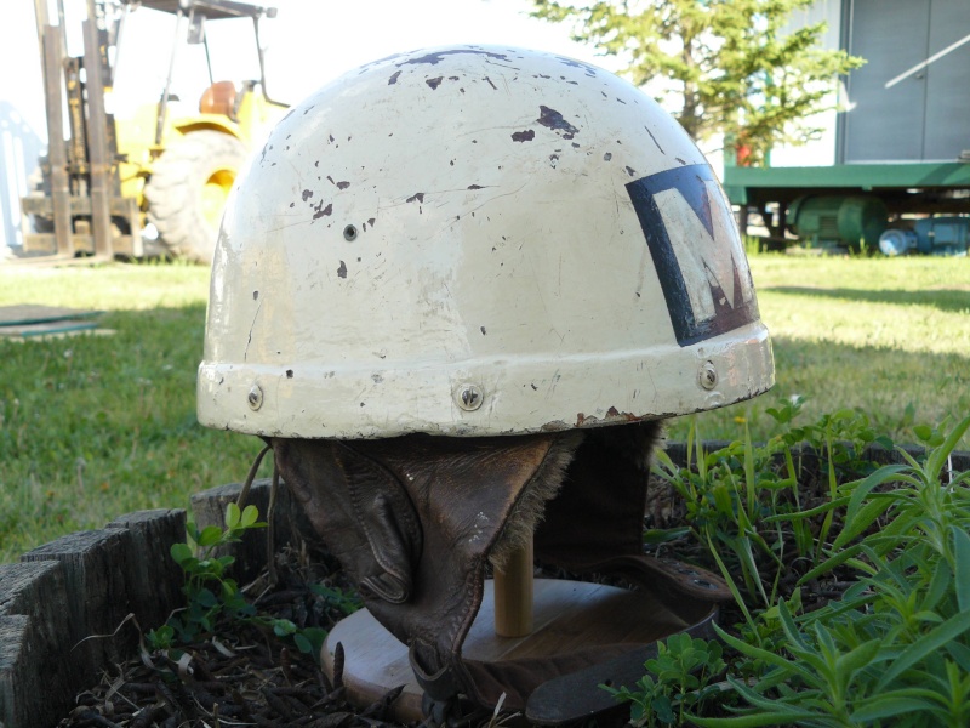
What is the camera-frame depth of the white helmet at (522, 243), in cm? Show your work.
Edges: (204, 333), (769, 333)
True size parallel to the image plane: about 25.8 cm
Size in the image = 769 - 204 = 565 px
Focal length: about 1070 px
Depth = focal length * true size / size in the image = 1070 * 25.8 / 565 = 48.9 cm
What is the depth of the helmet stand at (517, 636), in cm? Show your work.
Edges: (332, 628), (710, 636)
True size parallel to the image plane: about 22.3 cm
Size in the image = sqrt((710 - 332)^2 + (636 - 628)^2) = 378 px
Depth = focal length * true size / size in the image = 1070 * 22.3 / 378 = 63.1 cm
